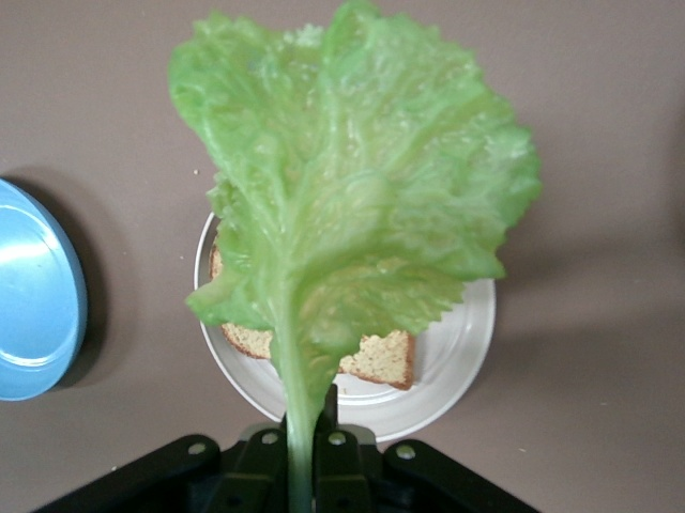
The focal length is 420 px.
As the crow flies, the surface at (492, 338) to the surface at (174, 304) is 24.2 cm.
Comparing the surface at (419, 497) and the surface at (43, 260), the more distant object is the surface at (43, 260).
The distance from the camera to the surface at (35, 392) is 36.4 cm.
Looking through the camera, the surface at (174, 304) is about 33.3 cm away.
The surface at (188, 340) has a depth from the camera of 33.5 cm.
